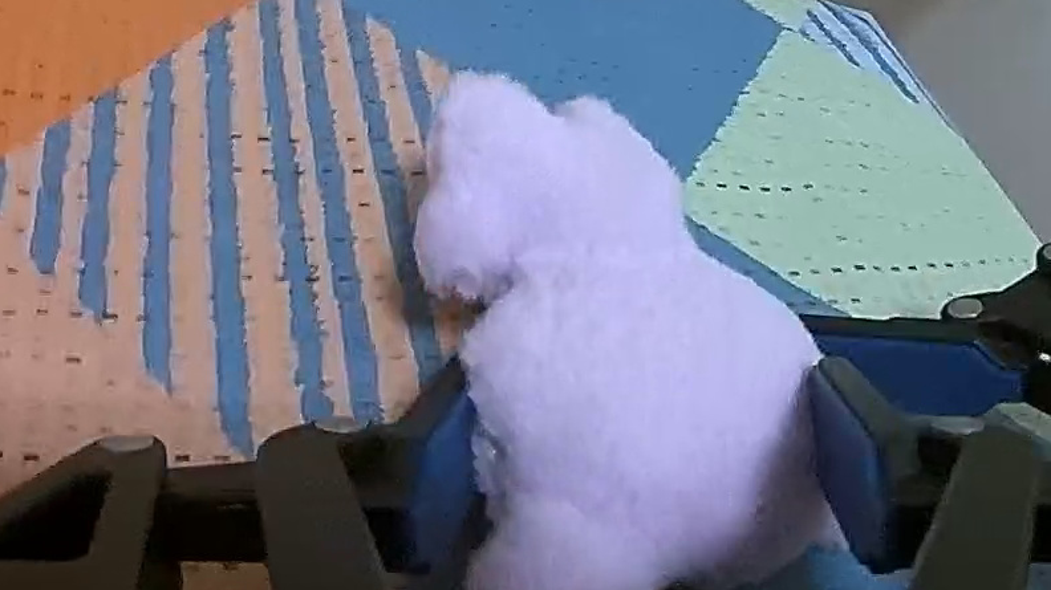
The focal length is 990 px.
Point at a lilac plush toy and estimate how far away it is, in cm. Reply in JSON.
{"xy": [632, 382], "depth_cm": 13.5}
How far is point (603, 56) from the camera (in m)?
0.283
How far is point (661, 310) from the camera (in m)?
0.146
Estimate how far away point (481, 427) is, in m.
0.134
